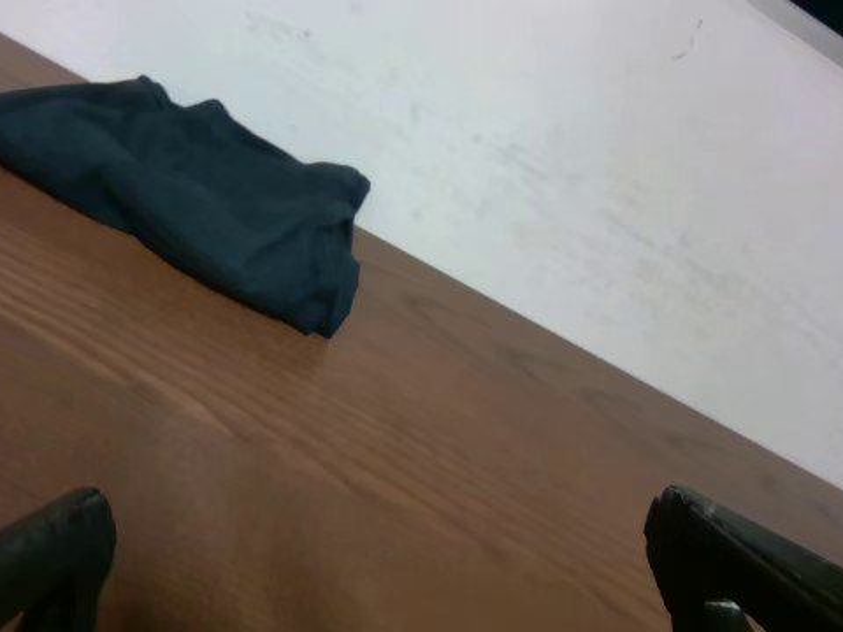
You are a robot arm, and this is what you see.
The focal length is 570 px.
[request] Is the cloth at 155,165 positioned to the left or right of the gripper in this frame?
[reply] Left
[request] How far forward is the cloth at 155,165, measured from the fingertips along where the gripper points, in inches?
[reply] 13 inches
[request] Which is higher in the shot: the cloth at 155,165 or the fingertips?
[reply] The cloth at 155,165
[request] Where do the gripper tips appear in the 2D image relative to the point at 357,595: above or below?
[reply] Above
